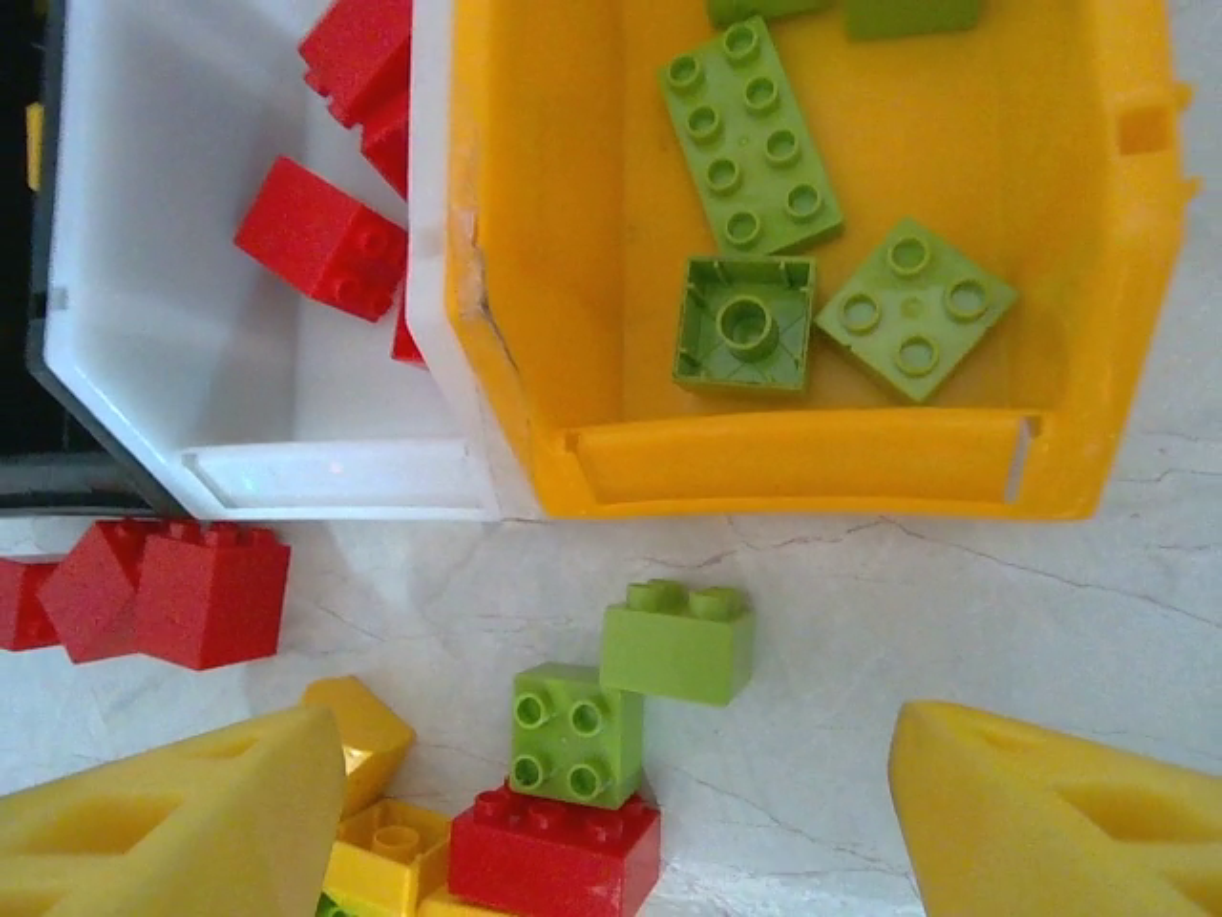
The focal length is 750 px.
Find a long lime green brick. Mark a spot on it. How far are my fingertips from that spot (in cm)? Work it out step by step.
Where the fingertips would meet: pixel (614, 744), depth ≈ 9.3 cm
Long lime green brick: pixel (680, 644), depth ≈ 17.5 cm
Forward = object depth − fingertip depth = 17.5 − 9.3 = 8.2 cm
Right of the fingertips ≈ 1.7 cm
Down from the fingertips ≈ 0.8 cm
Total distance = √(forward² + right² + down²) = √(8.2² + 1.7² + 0.8²) = 8.4 cm
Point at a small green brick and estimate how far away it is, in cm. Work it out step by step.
Location: (579, 730)
Edge pixels: (572, 801), (582, 668)
Size in pixels = √((582 − 572)² + (801 − 668)²) = 133 px
Real size ≈ 3.3 cm
Depth = focal length × real size / size in pixels = 750 × 3.3 / 133 = 18.6 cm
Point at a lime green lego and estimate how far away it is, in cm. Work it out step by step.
Location: (919, 304)
Edge pixels: (865, 365), (963, 256)
Size in pixels = √((963 − 865)² + (365 − 256)²) = 147 px
Real size ≈ 3.2 cm
Depth = focal length × real size / size in pixels = 750 × 3.2 / 147 = 16.3 cm
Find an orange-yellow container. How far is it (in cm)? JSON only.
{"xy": [1024, 132], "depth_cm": 15.8}
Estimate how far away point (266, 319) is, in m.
0.248
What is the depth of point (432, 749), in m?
0.233
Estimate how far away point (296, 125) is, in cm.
26.2
